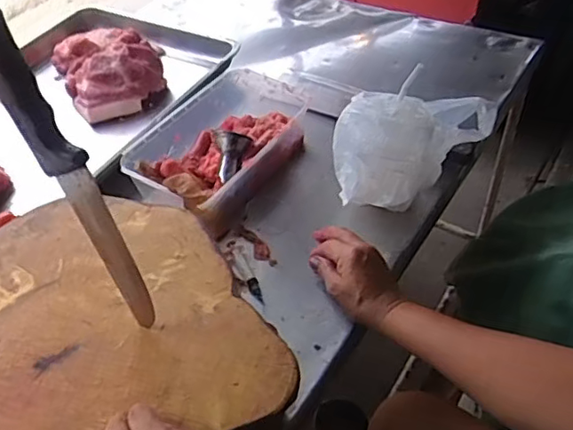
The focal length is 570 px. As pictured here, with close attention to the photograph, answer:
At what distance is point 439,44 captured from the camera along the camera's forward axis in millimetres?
1027

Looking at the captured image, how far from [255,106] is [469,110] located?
332 millimetres

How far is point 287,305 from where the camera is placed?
2.209 feet

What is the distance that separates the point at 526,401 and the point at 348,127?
36.2 centimetres

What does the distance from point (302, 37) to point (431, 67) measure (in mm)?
257

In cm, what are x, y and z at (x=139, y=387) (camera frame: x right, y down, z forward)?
(-13.0, 15.3, 50.7)

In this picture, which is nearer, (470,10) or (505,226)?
(505,226)

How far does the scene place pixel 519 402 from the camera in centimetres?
48.7

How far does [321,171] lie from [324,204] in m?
0.071

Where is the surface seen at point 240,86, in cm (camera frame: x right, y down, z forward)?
(-7.1, -19.6, 87.6)

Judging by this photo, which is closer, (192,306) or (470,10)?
(192,306)

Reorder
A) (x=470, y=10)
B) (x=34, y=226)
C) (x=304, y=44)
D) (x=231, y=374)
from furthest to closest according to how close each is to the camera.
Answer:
(x=470, y=10), (x=304, y=44), (x=34, y=226), (x=231, y=374)

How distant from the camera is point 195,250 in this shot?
2.008ft

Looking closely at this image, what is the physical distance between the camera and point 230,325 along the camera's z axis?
546mm

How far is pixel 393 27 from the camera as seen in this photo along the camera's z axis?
1.083m

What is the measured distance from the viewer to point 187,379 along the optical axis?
51.2 cm

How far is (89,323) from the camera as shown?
21.99 inches

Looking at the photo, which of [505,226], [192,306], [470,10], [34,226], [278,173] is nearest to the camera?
[192,306]

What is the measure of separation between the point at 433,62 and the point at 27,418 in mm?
815

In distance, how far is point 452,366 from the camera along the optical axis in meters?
0.539

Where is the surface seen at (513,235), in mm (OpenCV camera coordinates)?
(347, 32, 873)

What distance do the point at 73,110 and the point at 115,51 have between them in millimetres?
121

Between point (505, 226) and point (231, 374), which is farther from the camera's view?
point (505, 226)
